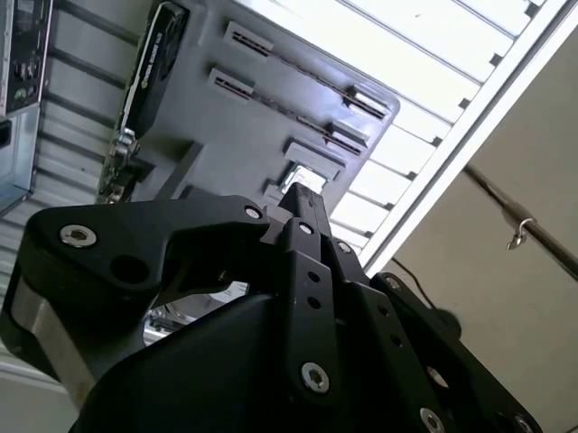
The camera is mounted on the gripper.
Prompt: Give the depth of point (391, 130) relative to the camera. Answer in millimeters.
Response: 330 mm

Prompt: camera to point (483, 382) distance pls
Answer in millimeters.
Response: 87 mm

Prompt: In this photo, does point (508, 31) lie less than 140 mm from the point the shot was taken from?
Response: no

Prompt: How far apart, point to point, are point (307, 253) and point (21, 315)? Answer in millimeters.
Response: 72 mm

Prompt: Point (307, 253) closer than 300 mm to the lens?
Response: yes

